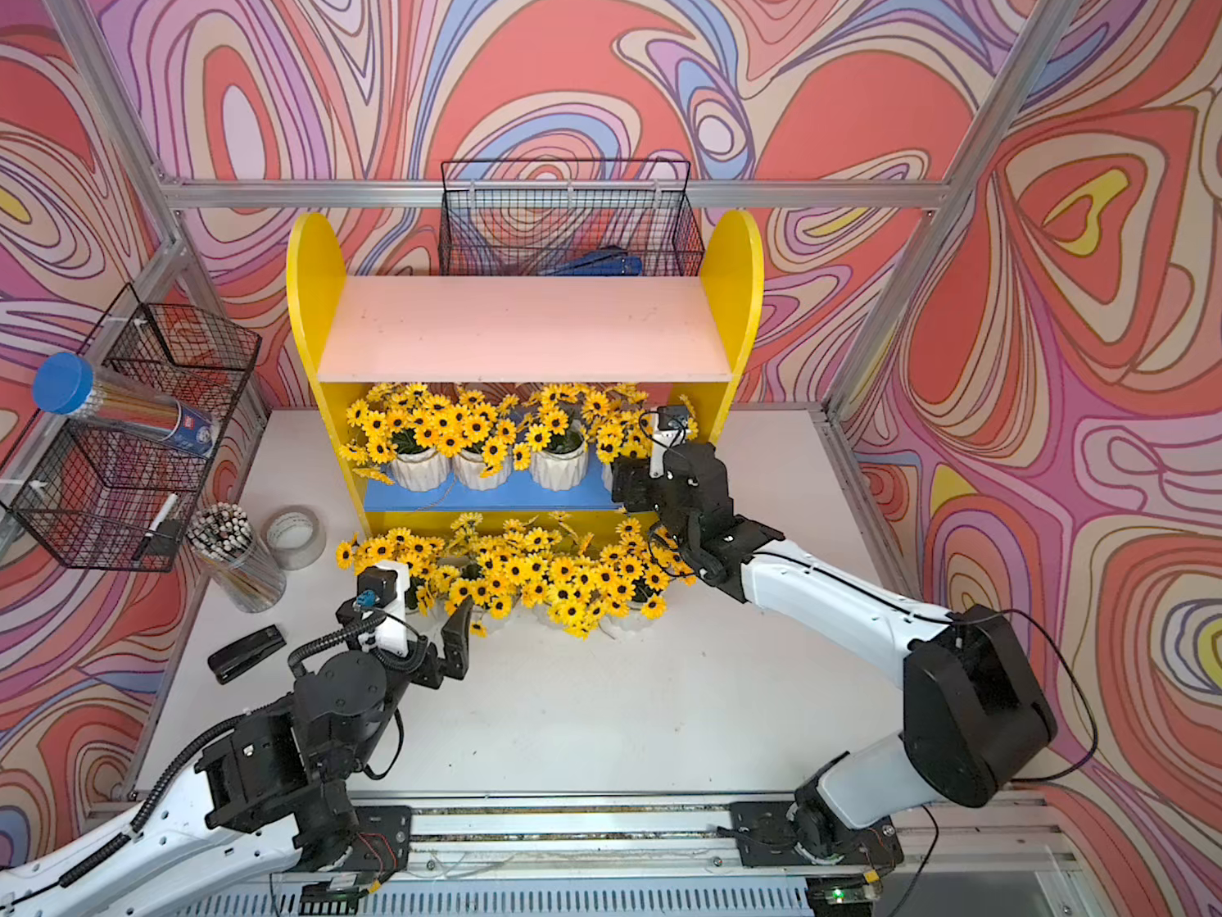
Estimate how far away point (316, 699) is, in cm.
47.9
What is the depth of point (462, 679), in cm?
63.1
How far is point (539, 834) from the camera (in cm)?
76.0
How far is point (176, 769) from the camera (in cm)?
49.4
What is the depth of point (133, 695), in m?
0.849
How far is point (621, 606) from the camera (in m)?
0.831
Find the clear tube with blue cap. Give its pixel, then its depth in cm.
(194, 428), 77.0 cm
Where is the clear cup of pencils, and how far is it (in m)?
(220, 535), 0.815 m
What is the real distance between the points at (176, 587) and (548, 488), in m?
0.628
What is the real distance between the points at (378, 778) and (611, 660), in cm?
43.5
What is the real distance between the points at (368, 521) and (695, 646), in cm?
54.0
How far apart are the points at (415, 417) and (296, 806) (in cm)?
47.7
